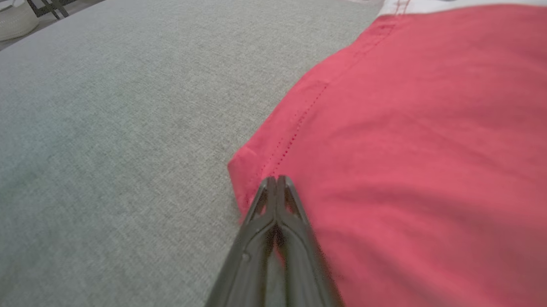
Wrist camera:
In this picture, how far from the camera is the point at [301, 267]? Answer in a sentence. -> Relative to the camera, the point at [301, 267] sits at a depth of 6.2 cm.
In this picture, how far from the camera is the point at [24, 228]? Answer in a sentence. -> Relative to the camera, the point at [24, 228] sits at a depth of 11.5 cm.
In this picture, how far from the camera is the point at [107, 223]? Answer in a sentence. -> Relative to the camera, the point at [107, 223] sits at a depth of 10.9 cm.
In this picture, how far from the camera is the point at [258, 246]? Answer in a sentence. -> Relative to the camera, the point at [258, 246] sits at a depth of 6.9 cm.
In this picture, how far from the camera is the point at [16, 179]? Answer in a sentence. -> Relative to the camera, the point at [16, 179] sits at a depth of 13.7 cm.
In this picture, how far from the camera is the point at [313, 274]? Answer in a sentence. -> Relative to the camera, the point at [313, 274] sits at a depth of 6.0 cm.
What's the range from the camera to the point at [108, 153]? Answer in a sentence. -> The camera's distance to the point at [108, 153] comes out to 13.7 cm.
